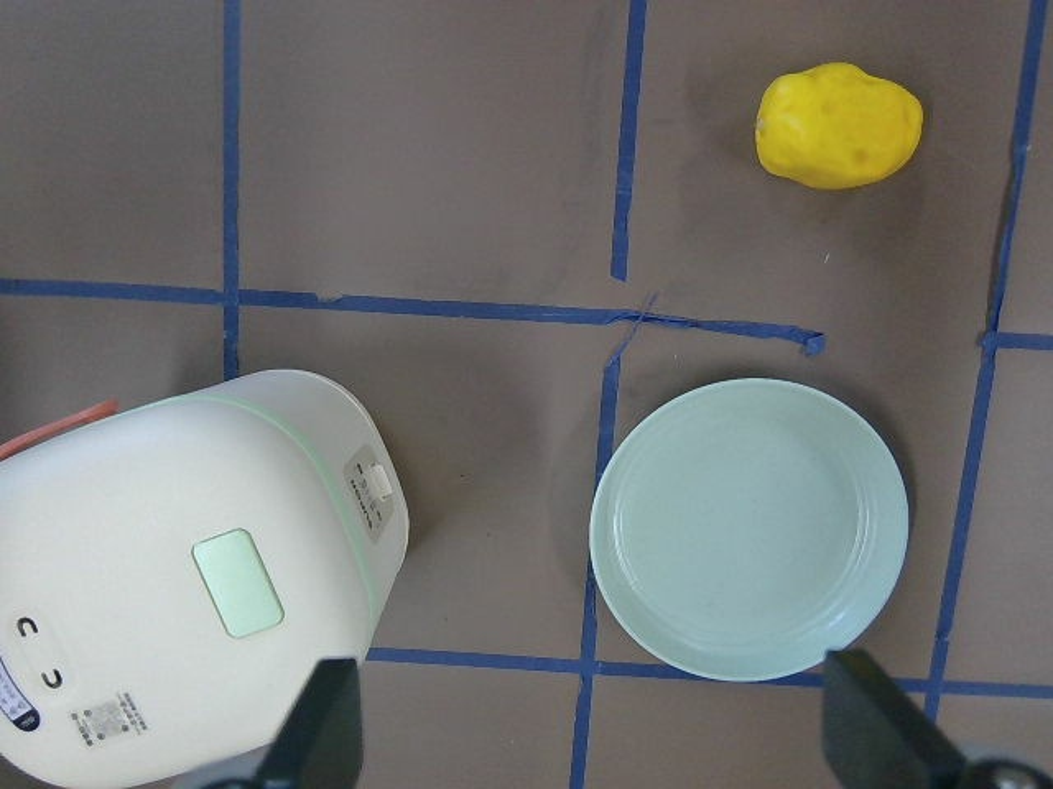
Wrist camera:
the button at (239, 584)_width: 2.7 cm
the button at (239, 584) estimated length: 4.5 cm
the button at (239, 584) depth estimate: 32.1 cm
